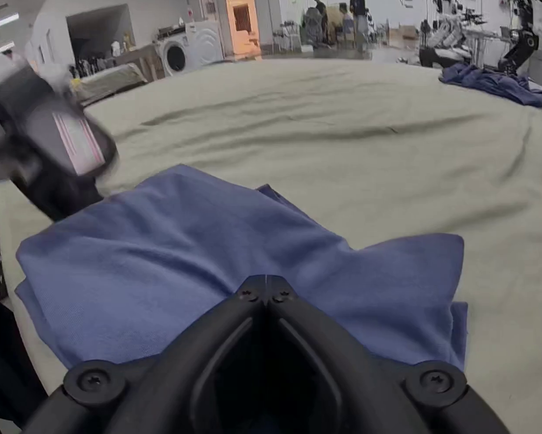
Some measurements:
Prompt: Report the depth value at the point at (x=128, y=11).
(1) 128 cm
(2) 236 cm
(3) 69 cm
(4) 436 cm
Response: (4)

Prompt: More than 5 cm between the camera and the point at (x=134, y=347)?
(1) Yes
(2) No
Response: (1)

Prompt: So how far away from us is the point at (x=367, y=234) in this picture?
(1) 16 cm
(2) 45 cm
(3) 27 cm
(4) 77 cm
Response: (1)

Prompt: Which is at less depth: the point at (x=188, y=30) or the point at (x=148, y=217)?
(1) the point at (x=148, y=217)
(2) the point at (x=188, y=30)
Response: (1)

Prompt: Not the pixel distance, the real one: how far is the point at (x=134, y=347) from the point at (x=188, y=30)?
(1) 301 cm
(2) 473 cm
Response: (1)

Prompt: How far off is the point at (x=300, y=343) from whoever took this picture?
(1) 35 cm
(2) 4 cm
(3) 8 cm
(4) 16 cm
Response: (3)

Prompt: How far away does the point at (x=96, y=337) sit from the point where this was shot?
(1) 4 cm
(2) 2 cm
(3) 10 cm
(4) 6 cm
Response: (3)

